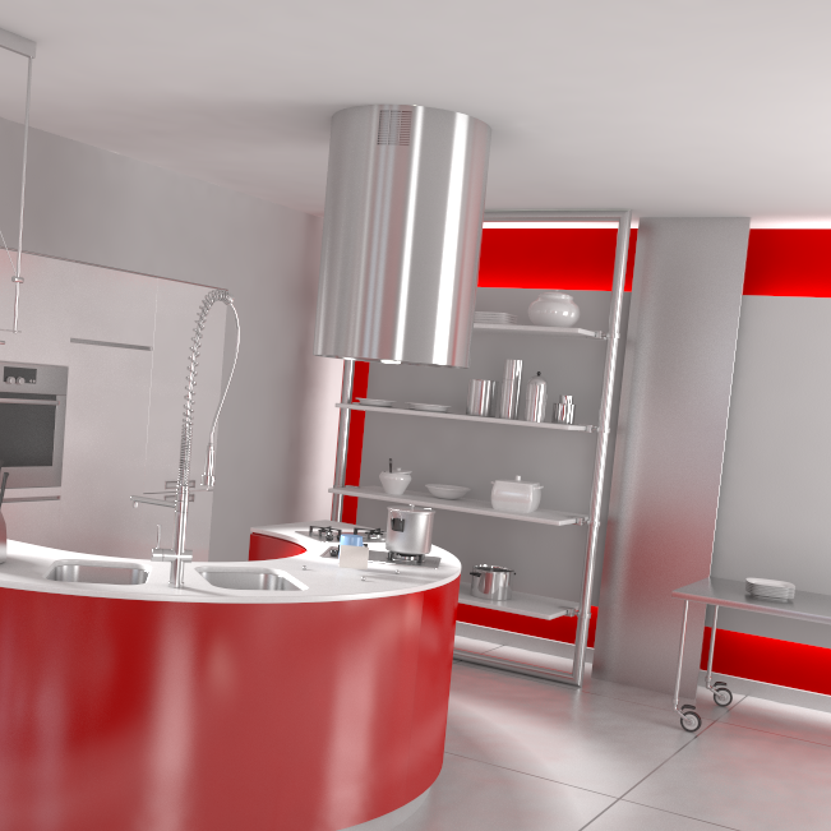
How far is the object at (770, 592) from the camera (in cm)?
558.9
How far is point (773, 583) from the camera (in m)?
5.576
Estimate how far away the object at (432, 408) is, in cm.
654.6
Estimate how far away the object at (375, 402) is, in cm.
675.2
